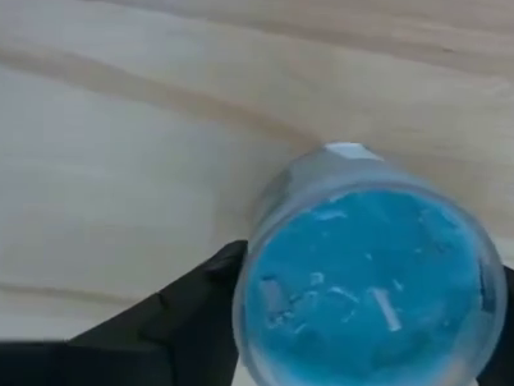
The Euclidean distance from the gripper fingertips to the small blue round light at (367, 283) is 3.2cm.
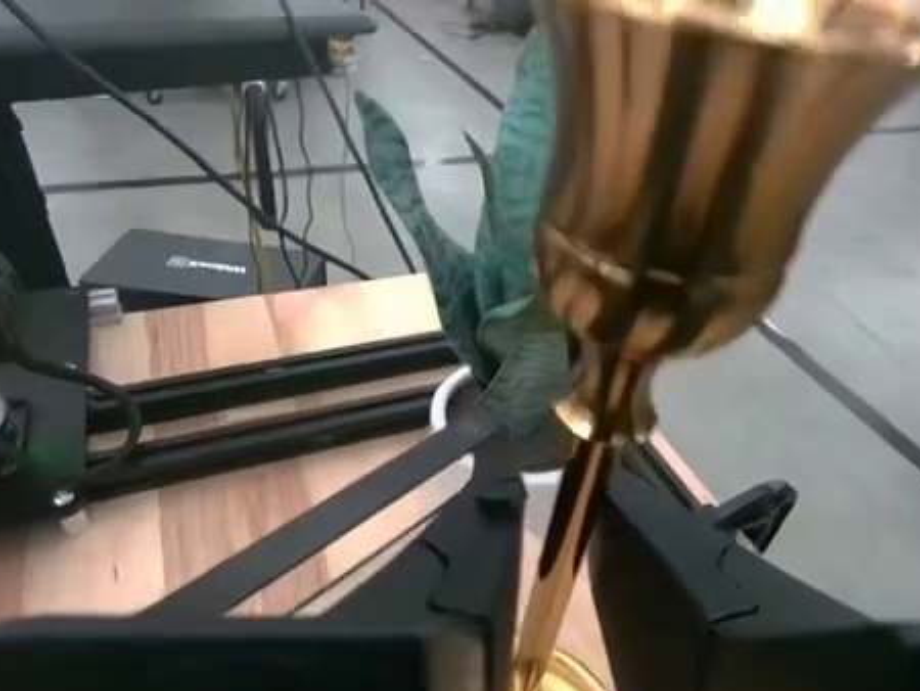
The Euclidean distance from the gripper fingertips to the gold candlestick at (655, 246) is 5.3cm.
